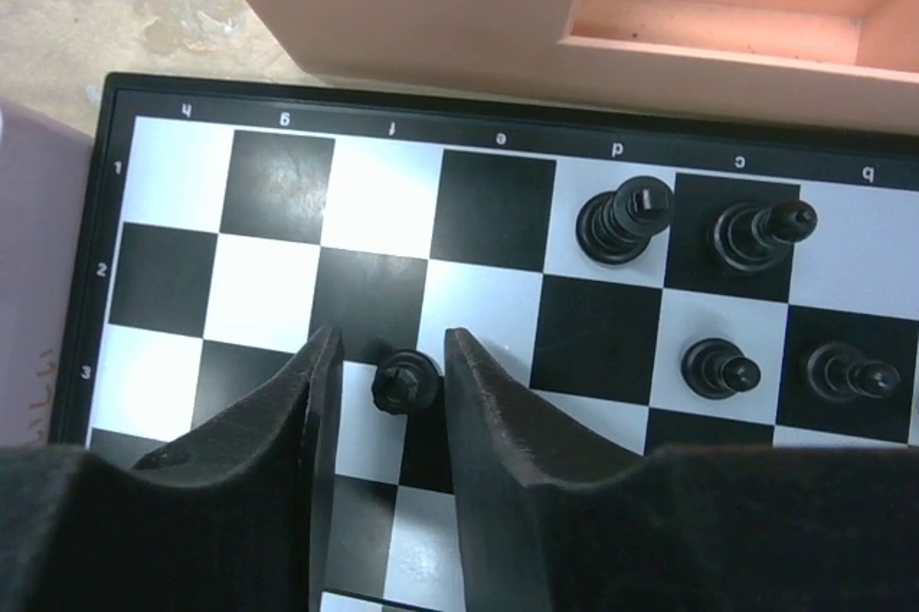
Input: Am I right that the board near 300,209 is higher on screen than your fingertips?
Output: Yes
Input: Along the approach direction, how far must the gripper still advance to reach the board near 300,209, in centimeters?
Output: Roughly 4.7 cm
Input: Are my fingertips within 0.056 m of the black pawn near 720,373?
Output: No
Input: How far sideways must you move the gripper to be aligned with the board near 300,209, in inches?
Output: Left 1.1 in
